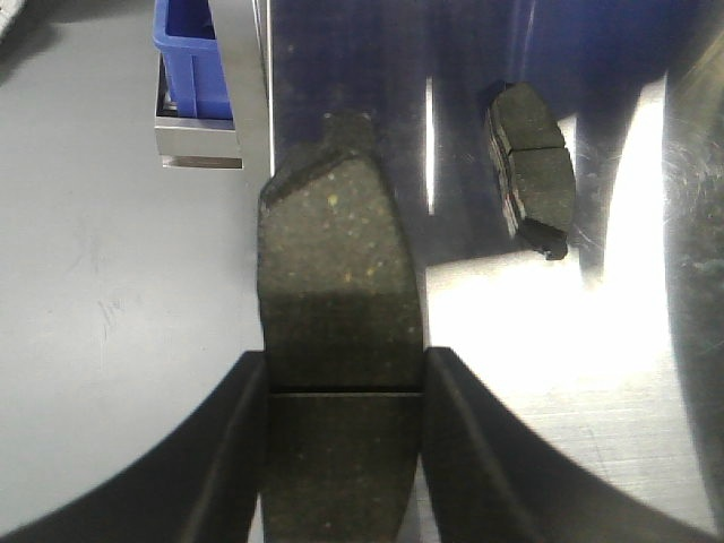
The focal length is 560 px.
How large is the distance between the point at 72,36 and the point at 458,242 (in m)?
1.342

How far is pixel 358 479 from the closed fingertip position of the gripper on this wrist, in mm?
21

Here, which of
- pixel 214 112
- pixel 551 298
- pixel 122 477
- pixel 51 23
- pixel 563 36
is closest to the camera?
pixel 122 477

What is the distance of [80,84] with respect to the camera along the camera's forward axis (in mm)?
1285

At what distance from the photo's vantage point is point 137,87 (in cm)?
129.1

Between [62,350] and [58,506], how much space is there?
0.259 meters

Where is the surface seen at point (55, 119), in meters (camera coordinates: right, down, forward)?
(-0.626, -0.281, 1.242)

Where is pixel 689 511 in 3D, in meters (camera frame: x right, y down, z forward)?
(0.157, 0.120, 0.258)

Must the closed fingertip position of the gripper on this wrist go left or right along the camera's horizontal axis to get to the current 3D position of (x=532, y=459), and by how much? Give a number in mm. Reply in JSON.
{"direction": "right", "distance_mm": 26}

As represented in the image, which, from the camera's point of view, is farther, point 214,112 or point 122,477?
point 214,112

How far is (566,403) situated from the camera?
27.9 centimetres

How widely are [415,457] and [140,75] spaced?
1351mm

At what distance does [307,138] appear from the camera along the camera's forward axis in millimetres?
329

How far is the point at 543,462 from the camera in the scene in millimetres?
79

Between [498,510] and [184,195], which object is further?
[184,195]

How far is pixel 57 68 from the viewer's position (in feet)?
4.257

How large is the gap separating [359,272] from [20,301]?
1.124 metres

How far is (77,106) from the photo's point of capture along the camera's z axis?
125.9 centimetres

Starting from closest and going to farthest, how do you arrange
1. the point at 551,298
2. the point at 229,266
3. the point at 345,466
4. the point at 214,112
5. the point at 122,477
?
1. the point at 122,477
2. the point at 345,466
3. the point at 551,298
4. the point at 214,112
5. the point at 229,266

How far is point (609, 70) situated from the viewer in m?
0.356

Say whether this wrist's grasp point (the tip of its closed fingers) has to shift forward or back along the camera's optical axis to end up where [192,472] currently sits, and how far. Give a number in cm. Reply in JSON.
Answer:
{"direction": "back", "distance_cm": 4.5}

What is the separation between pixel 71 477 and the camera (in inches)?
36.82

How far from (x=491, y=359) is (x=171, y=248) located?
945 millimetres

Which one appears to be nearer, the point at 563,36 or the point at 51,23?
the point at 563,36

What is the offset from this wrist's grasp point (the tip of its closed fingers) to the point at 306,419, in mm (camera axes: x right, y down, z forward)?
(-9, 6, 1)

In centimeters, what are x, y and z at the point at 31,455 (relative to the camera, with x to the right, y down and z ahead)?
(-51.7, 34.1, 94.6)

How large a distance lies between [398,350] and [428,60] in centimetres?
27.9
